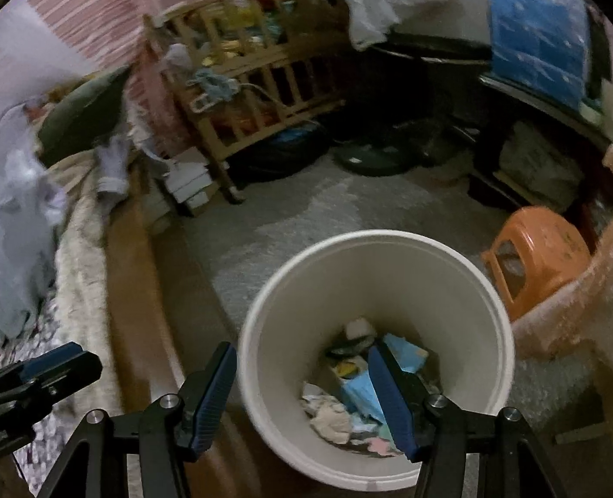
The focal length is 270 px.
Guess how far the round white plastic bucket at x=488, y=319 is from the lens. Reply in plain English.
The round white plastic bucket at x=488, y=319 has a depth from the camera of 0.224m.

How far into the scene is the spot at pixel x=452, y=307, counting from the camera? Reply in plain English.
The z-distance from the camera to the spot at pixel x=452, y=307 is 0.290m.

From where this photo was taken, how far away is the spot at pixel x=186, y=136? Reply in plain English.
From the lens, the spot at pixel x=186, y=136 is about 1.217m away.

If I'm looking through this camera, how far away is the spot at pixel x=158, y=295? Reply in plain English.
Looking through the camera, the spot at pixel x=158, y=295 is about 0.218m away.

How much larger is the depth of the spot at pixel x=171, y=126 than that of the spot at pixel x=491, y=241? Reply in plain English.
The spot at pixel x=171, y=126 is farther from the camera than the spot at pixel x=491, y=241 by 0.496m.

